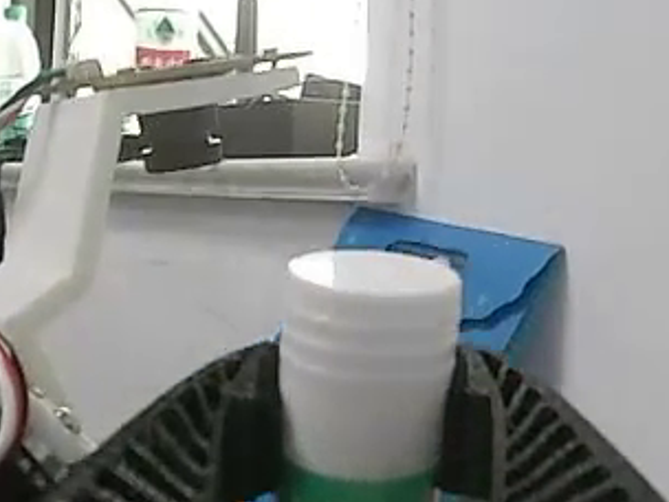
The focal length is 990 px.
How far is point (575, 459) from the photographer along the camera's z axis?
0.334 ft

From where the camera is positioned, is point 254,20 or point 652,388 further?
point 254,20

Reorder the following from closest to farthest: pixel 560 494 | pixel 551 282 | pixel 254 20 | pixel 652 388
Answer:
pixel 560 494, pixel 652 388, pixel 551 282, pixel 254 20

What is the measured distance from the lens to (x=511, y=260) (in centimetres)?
61.9

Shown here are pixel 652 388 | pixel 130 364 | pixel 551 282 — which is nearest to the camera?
pixel 652 388

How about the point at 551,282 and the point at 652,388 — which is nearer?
the point at 652,388

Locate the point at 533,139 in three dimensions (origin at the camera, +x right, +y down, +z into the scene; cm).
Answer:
(12.8, -7.1, 62.6)

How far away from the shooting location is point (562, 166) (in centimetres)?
60.7

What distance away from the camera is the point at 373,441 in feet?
0.370

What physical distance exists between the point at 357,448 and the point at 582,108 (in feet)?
1.704

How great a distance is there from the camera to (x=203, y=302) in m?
0.930

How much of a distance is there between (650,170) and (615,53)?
7.7 centimetres

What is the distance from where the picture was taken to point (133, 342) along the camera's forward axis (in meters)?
1.033

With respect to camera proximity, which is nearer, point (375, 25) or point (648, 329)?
point (648, 329)

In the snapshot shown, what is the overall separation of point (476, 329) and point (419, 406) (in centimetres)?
50.8

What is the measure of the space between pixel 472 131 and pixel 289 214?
213 millimetres

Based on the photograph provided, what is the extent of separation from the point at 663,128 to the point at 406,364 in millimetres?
483

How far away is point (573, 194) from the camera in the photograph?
0.601 m

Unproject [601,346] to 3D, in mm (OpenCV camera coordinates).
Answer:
(158, 57, 581)

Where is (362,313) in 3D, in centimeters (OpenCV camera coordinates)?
(0.3, 0.7, 10.9)

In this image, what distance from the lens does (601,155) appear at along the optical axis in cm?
58.5

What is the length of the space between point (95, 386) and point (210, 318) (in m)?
0.238

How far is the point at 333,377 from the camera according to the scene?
0.112 metres
